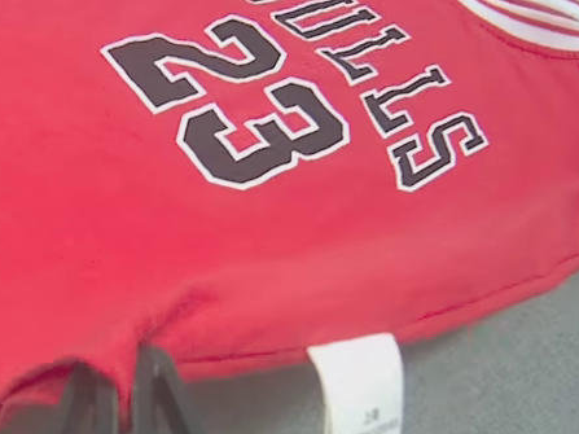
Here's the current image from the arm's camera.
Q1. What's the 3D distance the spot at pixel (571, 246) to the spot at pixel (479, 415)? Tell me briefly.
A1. Roughly 0.083 meters in a straight line.

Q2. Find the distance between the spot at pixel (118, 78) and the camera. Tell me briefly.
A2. 0.269 meters or so.

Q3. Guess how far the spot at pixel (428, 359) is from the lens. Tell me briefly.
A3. Roughly 0.256 meters from the viewpoint.

